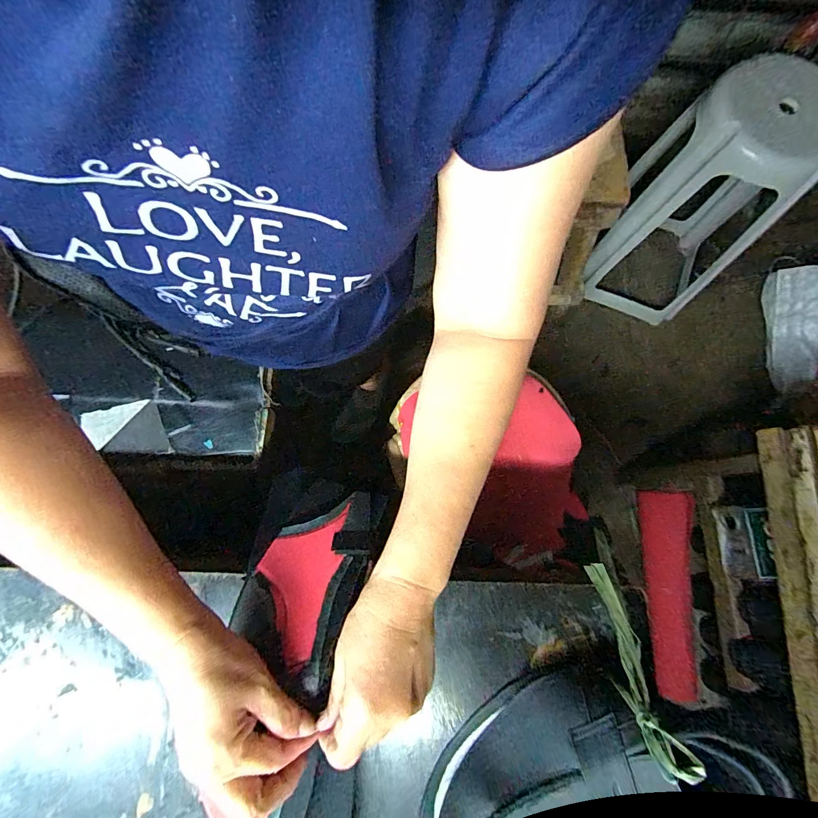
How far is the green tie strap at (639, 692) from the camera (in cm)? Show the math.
Edges: (585, 566), (689, 785)
Real size: about 21.3 cm
Apparent size = sqrt((689 - 585)^2 + (785 - 566)^2) = 242 px
Focal length: about 390 px
Distance from the camera = focal length * real size / apparent size = 390 * 21.3 / 242 = 34.3 cm
